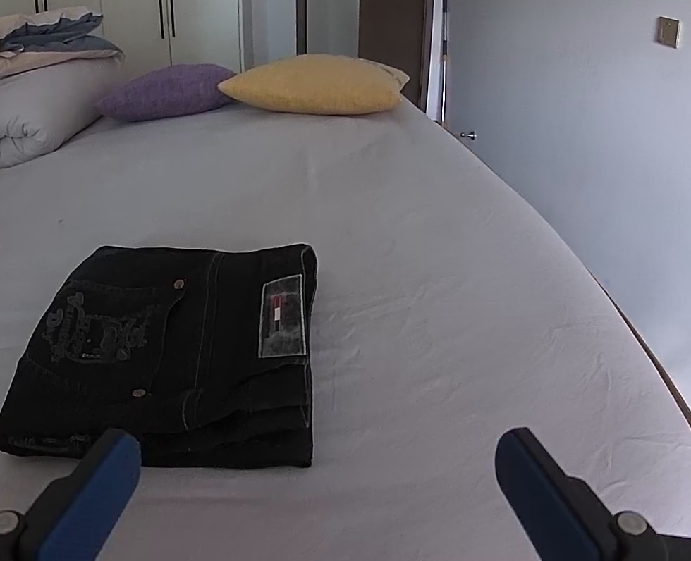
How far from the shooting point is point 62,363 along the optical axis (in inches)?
11.95

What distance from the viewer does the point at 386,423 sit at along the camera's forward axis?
31.9 cm

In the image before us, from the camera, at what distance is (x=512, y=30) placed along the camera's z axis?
2.215 m

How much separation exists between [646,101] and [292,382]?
174.0 cm

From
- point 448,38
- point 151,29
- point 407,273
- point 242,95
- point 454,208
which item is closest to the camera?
point 407,273

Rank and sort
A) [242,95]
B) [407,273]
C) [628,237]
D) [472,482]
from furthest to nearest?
[628,237], [242,95], [407,273], [472,482]

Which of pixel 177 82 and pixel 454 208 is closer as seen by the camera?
pixel 454 208

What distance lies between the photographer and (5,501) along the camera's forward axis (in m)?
0.219

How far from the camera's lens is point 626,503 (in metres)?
0.245

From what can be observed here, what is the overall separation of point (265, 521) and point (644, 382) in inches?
14.32

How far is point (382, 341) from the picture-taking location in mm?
395

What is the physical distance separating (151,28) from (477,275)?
2.736 meters

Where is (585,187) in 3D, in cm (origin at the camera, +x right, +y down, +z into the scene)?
(108.5, -43.0, 173.3)

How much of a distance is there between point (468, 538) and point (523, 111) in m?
2.486

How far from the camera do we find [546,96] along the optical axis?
1.984 meters

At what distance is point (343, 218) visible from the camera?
0.593m

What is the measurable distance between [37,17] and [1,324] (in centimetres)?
113.4

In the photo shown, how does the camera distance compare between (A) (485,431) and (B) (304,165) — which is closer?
(A) (485,431)

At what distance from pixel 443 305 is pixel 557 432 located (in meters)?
0.179

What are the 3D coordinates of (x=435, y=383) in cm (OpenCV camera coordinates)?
(7.6, 8.5, 35.4)

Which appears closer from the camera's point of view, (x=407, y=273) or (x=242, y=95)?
(x=407, y=273)

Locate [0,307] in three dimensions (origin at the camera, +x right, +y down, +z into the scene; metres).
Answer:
(-0.419, 0.026, 0.410)

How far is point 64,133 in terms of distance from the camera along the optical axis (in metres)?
0.969
